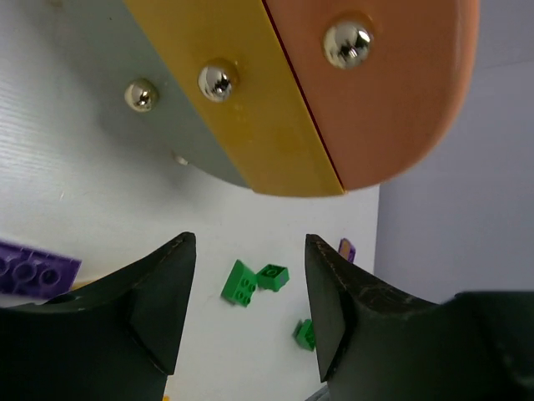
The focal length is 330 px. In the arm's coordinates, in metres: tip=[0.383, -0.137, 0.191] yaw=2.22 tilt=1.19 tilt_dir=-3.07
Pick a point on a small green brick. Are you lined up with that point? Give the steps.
Small green brick: at (239, 287)
Spot straight below the gripper: (72, 225)
Gap right in the image ≈ 0.179 m
Gap up in the image ≈ -0.079 m
Image right, in the arm's axes = (cos(yaw), sin(yaw)) = (cos(2.22), sin(2.22)) = (-0.605, 0.797)
Image up, in the arm's axes = (-sin(yaw), cos(yaw)) = (-0.797, -0.605)
Move = gap right * image right + gap up * image up = 0.179 * (-0.605, 0.797) + (-0.079) * (-0.797, -0.605) = (-0.045, 0.190) m
Goal = tip + move = (0.383, -0.137) + (-0.045, 0.190) = (0.338, 0.053) m
Length of the move = sqrt((-0.045)^2 + 0.190^2) = 0.195 m
Lined up (within 0.02 m)? 0.195 >= 0.02, so no
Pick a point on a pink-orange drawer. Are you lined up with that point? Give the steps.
Pink-orange drawer: at (382, 112)
Spot straight below the gripper: (72, 225)
Gap right in the image ≈ 0.053 m
Gap up in the image ≈ 0.064 m
Image right, in the arm's axes = (cos(yaw), sin(yaw)) = (cos(2.22), sin(2.22)) = (-0.605, 0.797)
Image up, in the arm's axes = (-sin(yaw), cos(yaw)) = (-0.797, -0.605)
Move = gap right * image right + gap up * image up = 0.053 * (-0.605, 0.797) + 0.064 * (-0.797, -0.605) = (-0.083, 0.004) m
Goal = tip + move = (0.383, -0.137) + (-0.083, 0.004) = (0.300, -0.133) m
Length of the move = sqrt((-0.083)^2 + 0.004^2) = 0.083 m
Lined up (within 0.02 m)? 0.083 >= 0.02, so no
